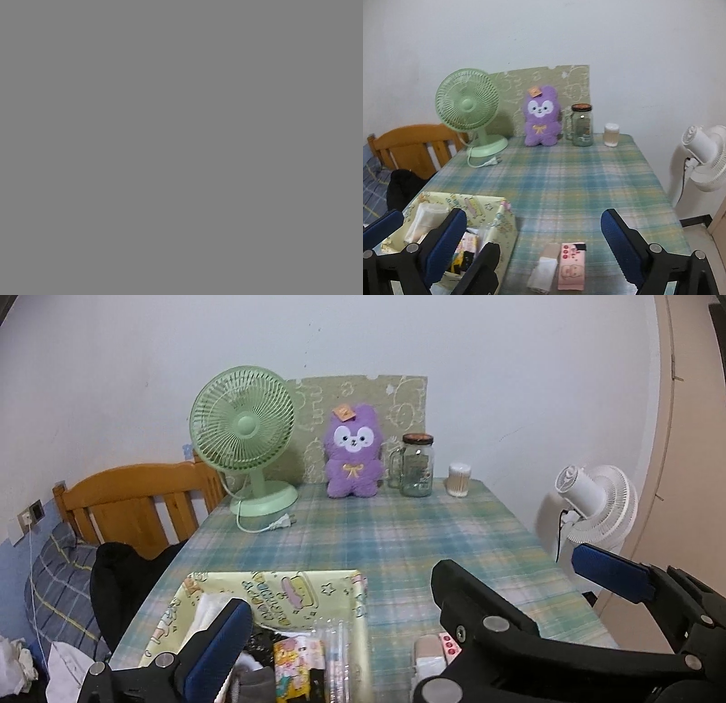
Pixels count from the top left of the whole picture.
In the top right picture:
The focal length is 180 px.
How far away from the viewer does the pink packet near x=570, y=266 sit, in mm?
235mm

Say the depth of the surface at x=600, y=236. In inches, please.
11in

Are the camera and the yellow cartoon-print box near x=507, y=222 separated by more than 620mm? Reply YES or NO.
NO

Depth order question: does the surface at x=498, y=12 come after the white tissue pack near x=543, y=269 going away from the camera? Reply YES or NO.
YES

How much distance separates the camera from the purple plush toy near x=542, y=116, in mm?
617mm

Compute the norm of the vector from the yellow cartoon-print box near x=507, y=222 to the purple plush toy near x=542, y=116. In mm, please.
425mm

